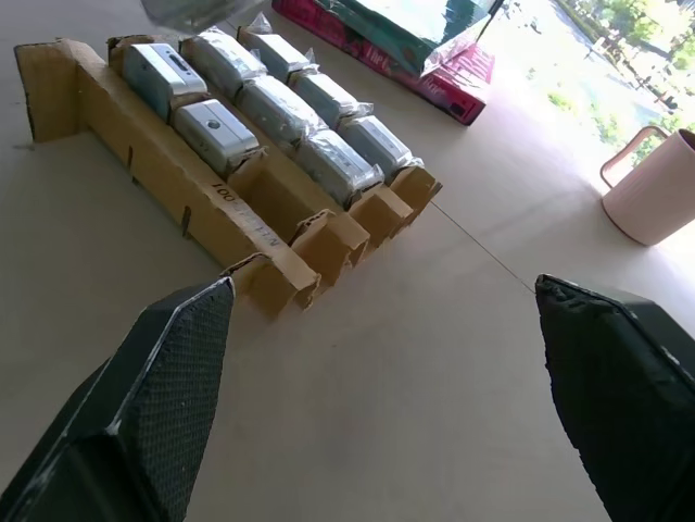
Question: From the camera's point of view, is the spot at pixel (266,208) more than 100 millimeters away? (Y/N)
Answer: Y

Question: Find the real distance, not the image one, between the spot at pixel (215,123) and the spot at pixel (476,200).
Answer: Roughly 235 millimeters

Question: What's farther from the viewpoint: the spot at pixel (476,200) or the spot at pixel (551,282)?
Answer: The spot at pixel (476,200)

Question: How much further from the lens than the spot at pixel (215,123) is the spot at pixel (438,52)?
Answer: Roughly 169 millimeters

Question: When you look at this photo, can you tell me which of the two, the spot at pixel (497,230) or the spot at pixel (425,201), is positioned farther away from the camera that took it?
Answer: The spot at pixel (497,230)

Question: What is the direct line distance between the spot at pixel (425,201) and the spot at pixel (497,230)?
Answer: Roughly 107 millimeters

Question: Distance, the spot at pixel (551,282) to the spot at pixel (438,52)?
Answer: Roughly 347 millimeters

